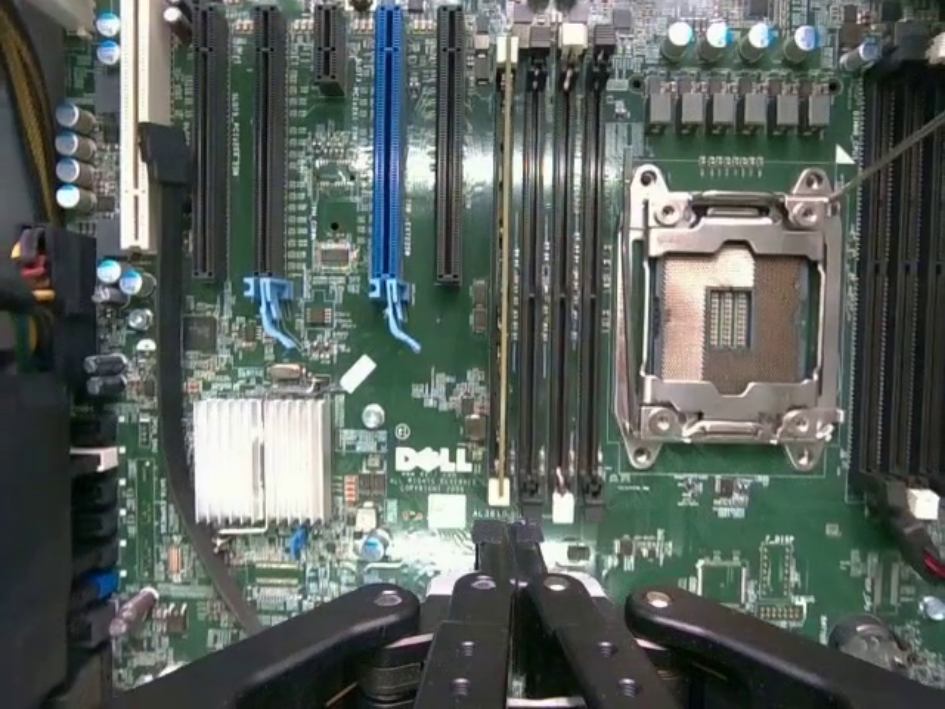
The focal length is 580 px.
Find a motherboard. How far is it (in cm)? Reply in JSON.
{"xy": [523, 257], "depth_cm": 19.7}
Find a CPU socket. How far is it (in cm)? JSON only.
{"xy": [730, 276], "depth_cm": 19.5}
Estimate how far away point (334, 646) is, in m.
0.09
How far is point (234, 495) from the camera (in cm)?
19.4
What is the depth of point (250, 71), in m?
0.20
